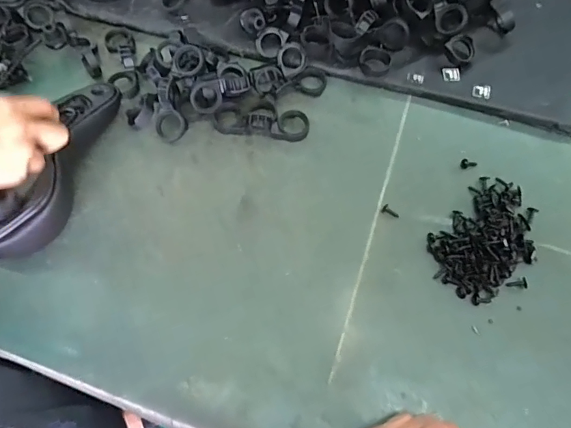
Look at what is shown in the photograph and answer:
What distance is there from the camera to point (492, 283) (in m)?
0.503

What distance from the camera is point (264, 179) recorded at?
565 millimetres

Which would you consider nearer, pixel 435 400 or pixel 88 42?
pixel 435 400

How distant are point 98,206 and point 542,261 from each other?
52.3 centimetres

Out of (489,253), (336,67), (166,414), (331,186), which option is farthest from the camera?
(336,67)

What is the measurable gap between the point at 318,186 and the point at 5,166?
333mm

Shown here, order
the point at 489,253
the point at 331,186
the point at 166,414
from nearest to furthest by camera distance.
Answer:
the point at 166,414
the point at 489,253
the point at 331,186

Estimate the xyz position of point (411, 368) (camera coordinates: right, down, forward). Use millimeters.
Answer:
(129, 158, 474)

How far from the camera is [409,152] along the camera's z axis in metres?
0.575

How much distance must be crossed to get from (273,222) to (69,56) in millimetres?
404

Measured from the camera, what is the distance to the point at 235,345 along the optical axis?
1.587ft

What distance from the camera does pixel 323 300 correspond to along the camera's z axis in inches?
19.63

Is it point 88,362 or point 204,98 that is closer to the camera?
point 88,362

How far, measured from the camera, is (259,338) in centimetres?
48.5

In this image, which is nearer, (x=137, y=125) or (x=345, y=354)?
(x=345, y=354)

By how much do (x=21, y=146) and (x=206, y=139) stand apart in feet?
0.782

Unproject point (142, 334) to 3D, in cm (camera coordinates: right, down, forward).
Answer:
(-15.3, 12.8, 49.3)

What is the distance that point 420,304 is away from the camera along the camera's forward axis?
501mm

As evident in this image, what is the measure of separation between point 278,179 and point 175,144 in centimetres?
14.6

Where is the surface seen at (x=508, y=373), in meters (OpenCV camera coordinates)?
(0.230, 0.164, 0.477)

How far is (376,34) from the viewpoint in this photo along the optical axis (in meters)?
0.623

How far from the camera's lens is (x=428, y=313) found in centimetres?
49.8

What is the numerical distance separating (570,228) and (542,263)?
0.181 feet
